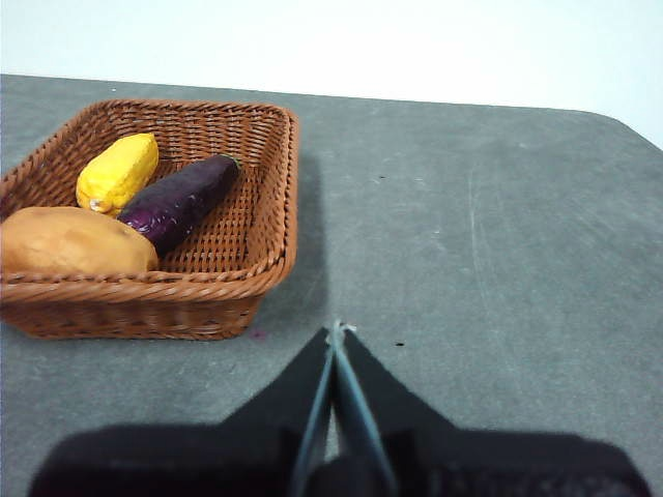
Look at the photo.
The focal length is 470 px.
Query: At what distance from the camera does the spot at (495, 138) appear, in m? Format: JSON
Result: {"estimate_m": 0.606}
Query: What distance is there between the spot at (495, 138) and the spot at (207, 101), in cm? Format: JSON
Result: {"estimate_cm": 36.5}
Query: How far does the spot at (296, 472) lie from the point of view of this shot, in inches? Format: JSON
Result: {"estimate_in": 2.8}
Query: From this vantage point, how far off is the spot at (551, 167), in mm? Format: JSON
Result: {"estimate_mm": 538}
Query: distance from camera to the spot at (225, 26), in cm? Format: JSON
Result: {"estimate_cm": 65.1}
